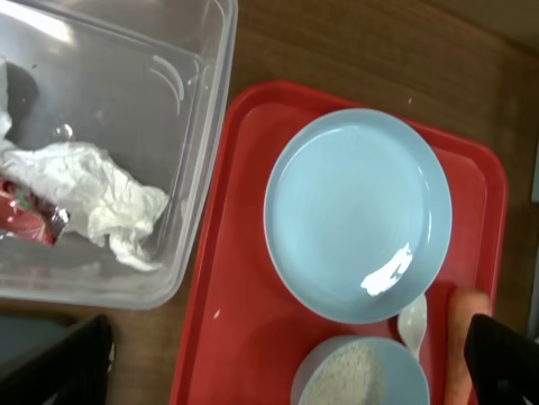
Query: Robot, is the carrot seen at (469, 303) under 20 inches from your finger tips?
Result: yes
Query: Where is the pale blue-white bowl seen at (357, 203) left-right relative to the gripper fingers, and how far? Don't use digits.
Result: two inches to the right
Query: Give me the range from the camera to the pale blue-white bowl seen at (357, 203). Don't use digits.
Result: thirteen inches
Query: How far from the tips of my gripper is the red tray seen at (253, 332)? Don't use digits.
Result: nine inches
